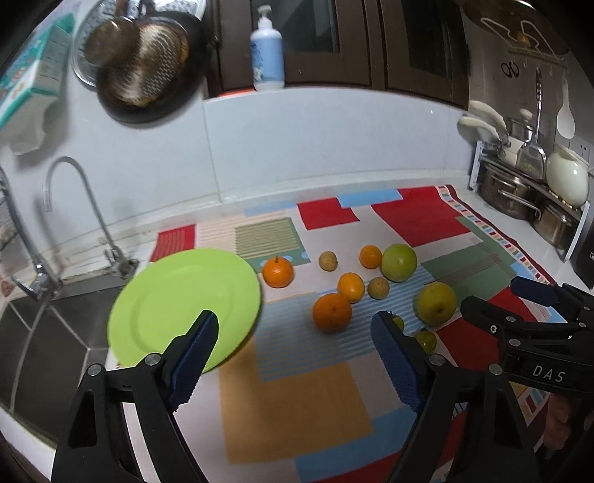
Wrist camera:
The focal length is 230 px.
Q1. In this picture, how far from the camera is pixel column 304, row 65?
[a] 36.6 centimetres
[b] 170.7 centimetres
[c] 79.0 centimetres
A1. a

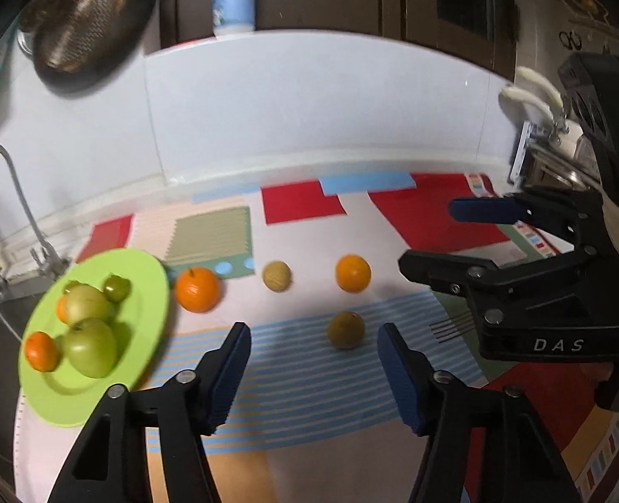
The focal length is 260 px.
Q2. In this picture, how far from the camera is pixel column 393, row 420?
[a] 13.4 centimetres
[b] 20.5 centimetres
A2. a

